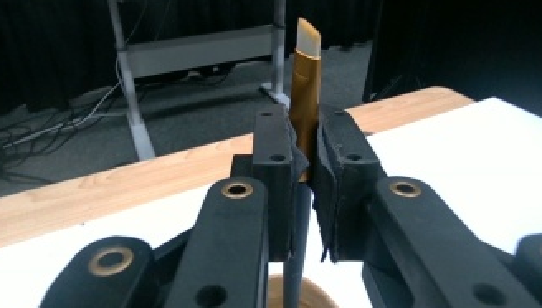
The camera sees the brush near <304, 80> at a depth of 0.109 meters.
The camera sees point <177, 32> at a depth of 1.893 meters.
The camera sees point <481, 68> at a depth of 1.115 meters.
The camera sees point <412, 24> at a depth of 1.332 meters.
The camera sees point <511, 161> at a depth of 0.427 meters.
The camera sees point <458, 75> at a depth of 1.210 meters.
